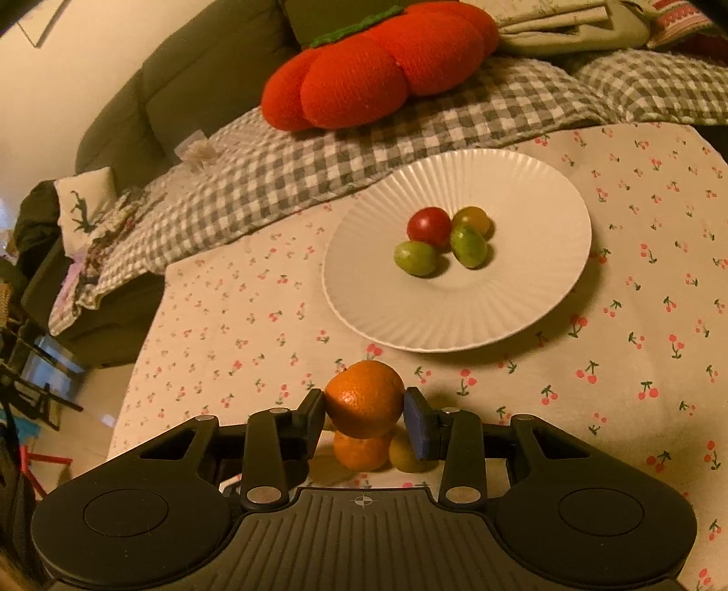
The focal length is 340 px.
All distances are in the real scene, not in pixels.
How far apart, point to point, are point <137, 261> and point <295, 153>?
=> 40.7 centimetres
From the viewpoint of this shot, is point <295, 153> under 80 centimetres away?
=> Yes
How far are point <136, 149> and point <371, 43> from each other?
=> 103.2 centimetres
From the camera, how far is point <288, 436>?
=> 9.5 centimetres
